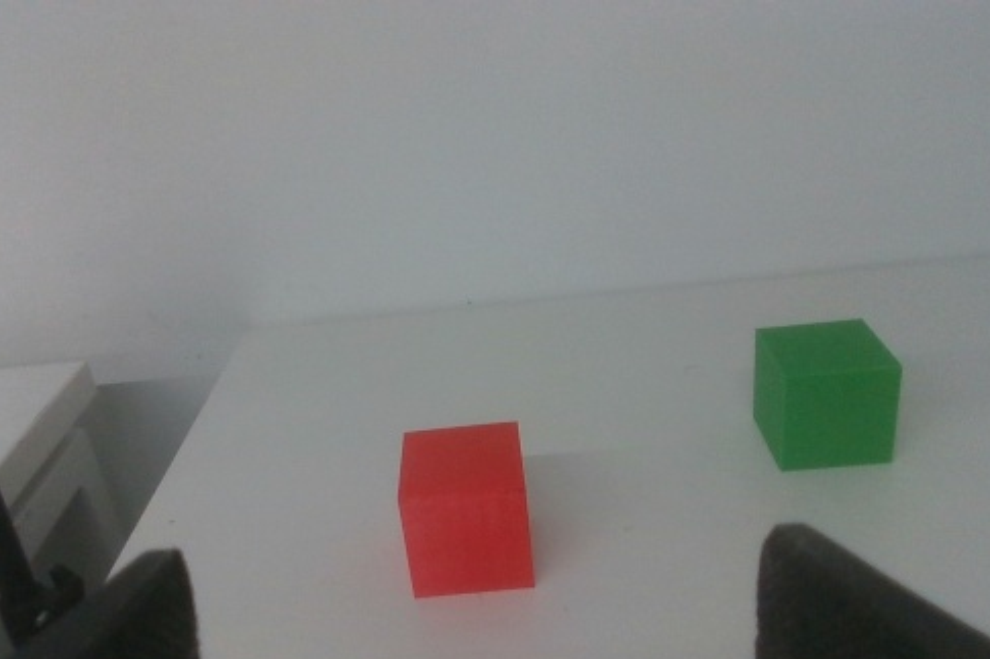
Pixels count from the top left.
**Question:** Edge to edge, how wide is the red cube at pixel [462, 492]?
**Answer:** about 50 millimeters

